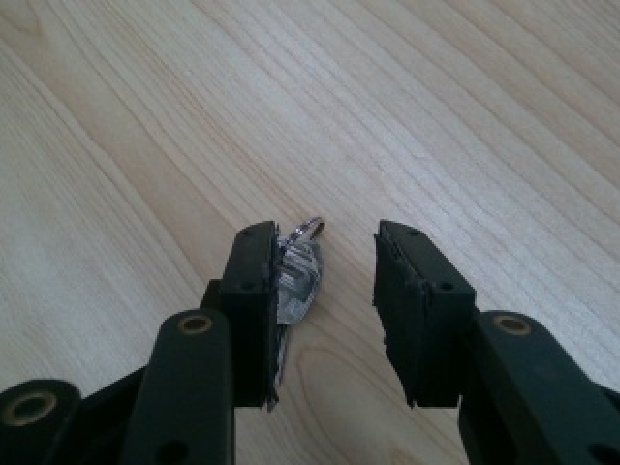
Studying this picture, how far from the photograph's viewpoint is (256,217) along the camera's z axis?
0.150 meters

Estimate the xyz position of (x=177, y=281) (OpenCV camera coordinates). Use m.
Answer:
(-0.048, 0.018, 0.150)

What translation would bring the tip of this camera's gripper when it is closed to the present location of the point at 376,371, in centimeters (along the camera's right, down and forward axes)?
(1.8, 3.7, 2.5)

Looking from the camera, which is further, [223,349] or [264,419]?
[264,419]

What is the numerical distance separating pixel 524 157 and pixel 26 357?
0.192 m

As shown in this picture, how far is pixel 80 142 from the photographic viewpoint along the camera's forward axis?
0.533ft

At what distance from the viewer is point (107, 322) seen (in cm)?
15.0

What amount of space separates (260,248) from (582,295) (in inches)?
4.20

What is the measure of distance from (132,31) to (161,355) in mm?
154

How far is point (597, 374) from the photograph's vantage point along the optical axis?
131mm

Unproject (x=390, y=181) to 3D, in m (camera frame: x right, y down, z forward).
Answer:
(0.028, -0.018, 0.147)

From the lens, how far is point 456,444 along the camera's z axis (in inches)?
5.21

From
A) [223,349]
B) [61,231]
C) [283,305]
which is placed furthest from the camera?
[61,231]

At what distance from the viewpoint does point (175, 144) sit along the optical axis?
158mm

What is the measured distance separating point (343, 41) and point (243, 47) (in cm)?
3.9

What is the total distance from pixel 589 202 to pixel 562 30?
61mm

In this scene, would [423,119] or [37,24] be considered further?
[37,24]

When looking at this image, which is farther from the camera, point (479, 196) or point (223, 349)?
point (479, 196)

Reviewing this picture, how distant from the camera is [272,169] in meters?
0.152

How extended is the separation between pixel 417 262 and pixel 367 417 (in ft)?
0.247

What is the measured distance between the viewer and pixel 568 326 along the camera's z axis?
0.134 meters

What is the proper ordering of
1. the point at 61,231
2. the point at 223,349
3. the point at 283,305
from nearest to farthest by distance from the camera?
1. the point at 223,349
2. the point at 283,305
3. the point at 61,231

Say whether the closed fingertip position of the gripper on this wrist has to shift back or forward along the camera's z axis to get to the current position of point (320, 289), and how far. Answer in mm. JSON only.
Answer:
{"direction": "forward", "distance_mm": 31}

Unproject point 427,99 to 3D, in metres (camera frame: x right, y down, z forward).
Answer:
(0.041, -0.047, 0.150)

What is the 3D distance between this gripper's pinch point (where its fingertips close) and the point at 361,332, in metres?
0.039

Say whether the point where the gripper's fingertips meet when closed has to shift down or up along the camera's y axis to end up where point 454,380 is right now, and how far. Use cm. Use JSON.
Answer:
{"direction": "down", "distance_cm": 1.9}

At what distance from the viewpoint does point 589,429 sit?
0.168ft
